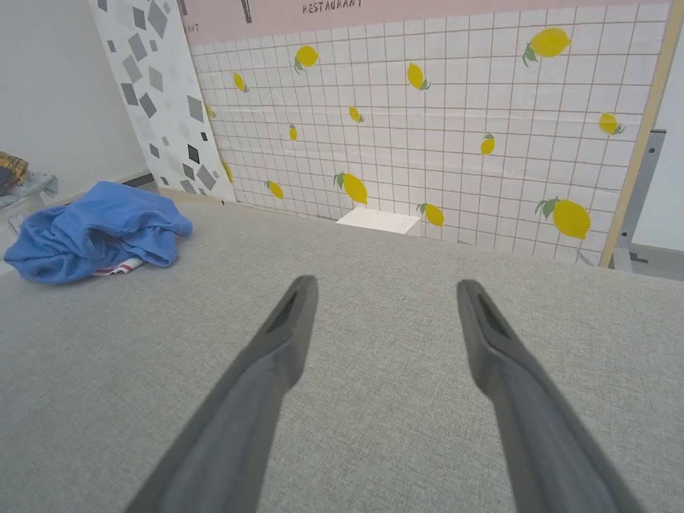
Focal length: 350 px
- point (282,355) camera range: 84 millimetres
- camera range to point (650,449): 182 millimetres
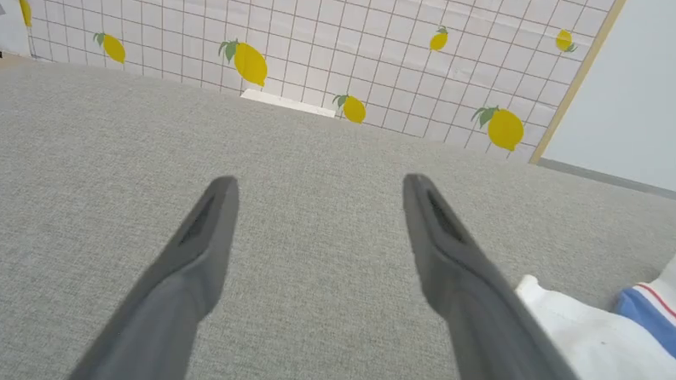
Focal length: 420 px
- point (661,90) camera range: 1045 millimetres
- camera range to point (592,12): 790 millimetres
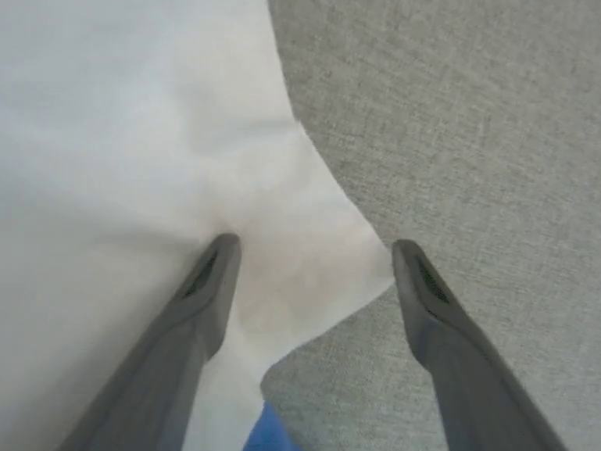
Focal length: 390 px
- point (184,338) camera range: 74 millimetres
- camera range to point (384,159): 104 millimetres
